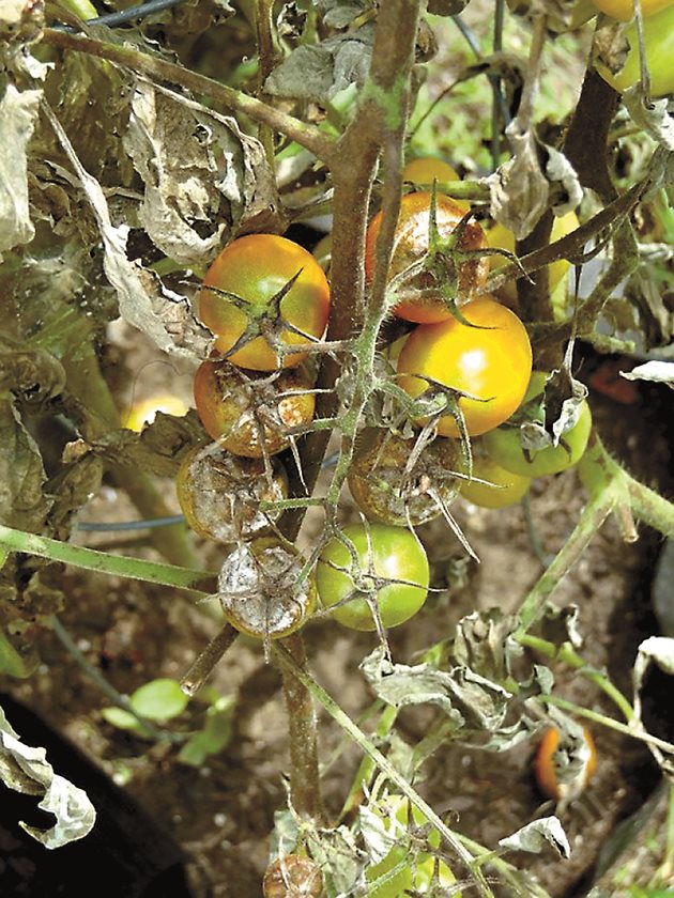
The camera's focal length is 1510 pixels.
- How wide is the ripening tomato at pixel (471, 364), so I know how far to open the claw? Say it as you would aloud.
- Four centimetres
- If you measured the dried leaf at pixel (136, 279) with a tape, what would you get along its longest side? Say it as you would aloud.
- Seven centimetres
- Need depth of the ripening tomato at pixel (471, 364) from the camera. Say it as you would aloud.
- Forty-one centimetres
- Find the distance between the dried leaf at pixel (136, 279) and the camera. Say it as you would aloud.
- Thirty-seven centimetres
